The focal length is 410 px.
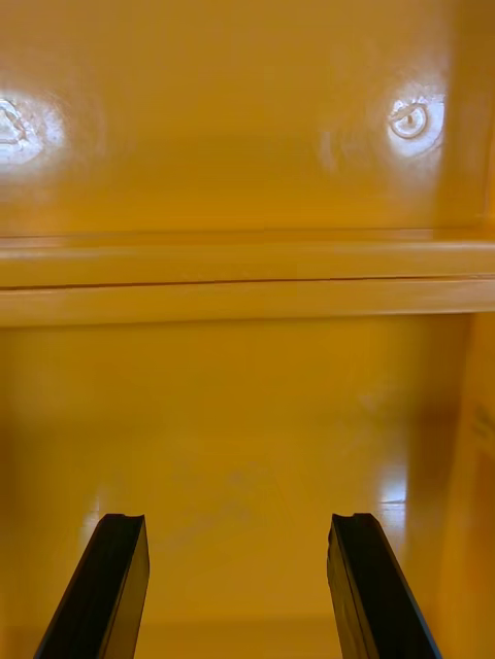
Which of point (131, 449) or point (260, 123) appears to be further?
point (131, 449)

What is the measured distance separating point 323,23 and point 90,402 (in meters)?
0.239

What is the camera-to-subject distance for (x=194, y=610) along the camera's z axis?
0.915 ft

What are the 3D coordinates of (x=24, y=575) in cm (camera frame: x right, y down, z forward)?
(-14.2, 16.4, 26.7)

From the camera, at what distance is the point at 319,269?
0.164m

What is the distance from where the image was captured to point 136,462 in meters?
0.252

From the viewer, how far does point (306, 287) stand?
0.542 ft

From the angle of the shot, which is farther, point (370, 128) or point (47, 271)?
point (370, 128)

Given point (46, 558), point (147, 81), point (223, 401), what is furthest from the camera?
point (46, 558)

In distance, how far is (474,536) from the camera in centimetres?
24.9

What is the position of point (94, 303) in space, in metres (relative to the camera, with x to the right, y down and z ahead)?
(-0.058, -0.010, 0.164)

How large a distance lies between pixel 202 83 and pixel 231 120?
23 mm

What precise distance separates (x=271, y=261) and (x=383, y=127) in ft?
0.371

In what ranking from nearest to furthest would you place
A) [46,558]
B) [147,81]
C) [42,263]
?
[42,263]
[147,81]
[46,558]

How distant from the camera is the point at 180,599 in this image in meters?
0.277

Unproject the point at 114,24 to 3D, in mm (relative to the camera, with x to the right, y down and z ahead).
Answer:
(-60, -149, 196)

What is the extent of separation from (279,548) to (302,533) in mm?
18

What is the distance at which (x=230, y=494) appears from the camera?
0.260 meters

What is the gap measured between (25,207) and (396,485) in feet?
0.912

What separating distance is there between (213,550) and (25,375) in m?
0.165

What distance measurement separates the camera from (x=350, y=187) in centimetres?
21.9

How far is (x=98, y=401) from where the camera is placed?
0.792 feet

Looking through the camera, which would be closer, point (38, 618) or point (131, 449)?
point (131, 449)
